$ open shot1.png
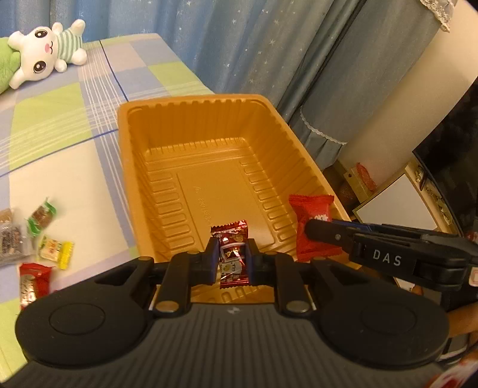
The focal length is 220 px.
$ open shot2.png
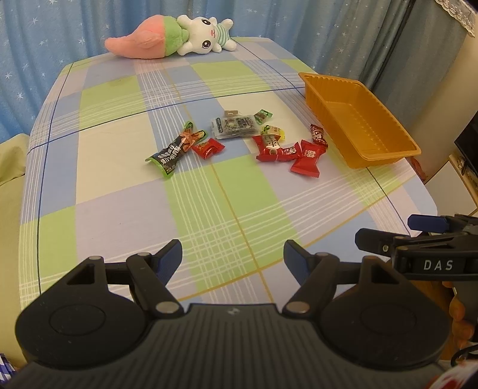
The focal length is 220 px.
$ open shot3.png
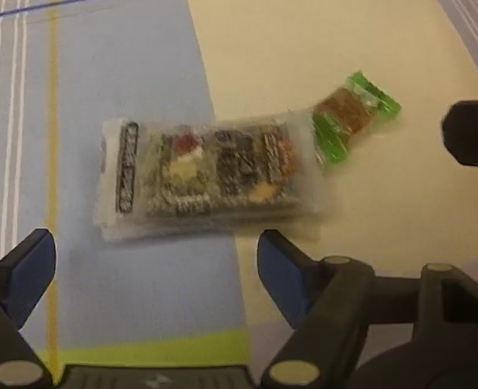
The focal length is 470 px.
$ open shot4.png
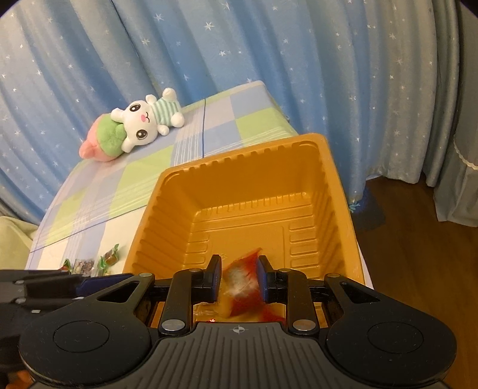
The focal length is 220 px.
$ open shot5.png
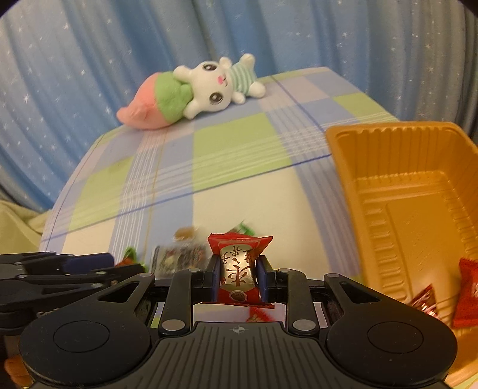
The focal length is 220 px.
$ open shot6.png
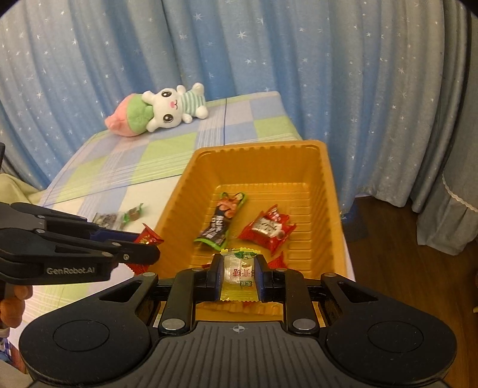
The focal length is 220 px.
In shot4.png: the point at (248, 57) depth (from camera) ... 57 centimeters
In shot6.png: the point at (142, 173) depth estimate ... 48 centimeters
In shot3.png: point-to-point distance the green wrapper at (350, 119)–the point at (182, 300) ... 10 centimeters
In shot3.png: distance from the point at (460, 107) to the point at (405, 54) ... 12 centimeters
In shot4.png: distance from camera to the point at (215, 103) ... 57 centimeters
